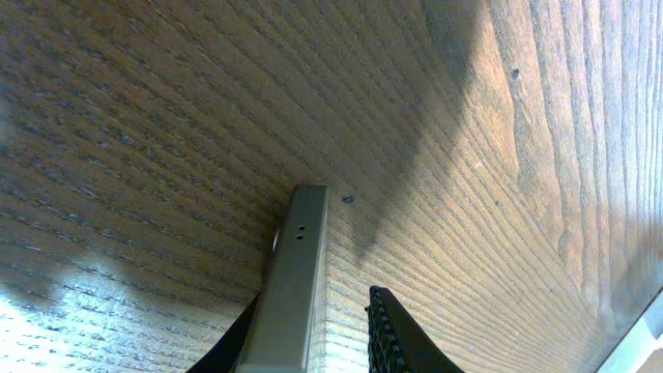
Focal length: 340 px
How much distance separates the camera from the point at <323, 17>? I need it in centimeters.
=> 7.1 centimeters
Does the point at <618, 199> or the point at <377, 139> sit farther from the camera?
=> the point at <618, 199>
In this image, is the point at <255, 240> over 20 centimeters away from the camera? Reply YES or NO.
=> NO
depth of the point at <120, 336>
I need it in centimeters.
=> 7.8 centimeters
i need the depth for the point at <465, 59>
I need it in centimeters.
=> 9.7 centimeters
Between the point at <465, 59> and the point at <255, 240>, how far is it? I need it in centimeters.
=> 7.8 centimeters
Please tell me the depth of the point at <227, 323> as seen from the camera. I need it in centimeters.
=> 9.3 centimeters
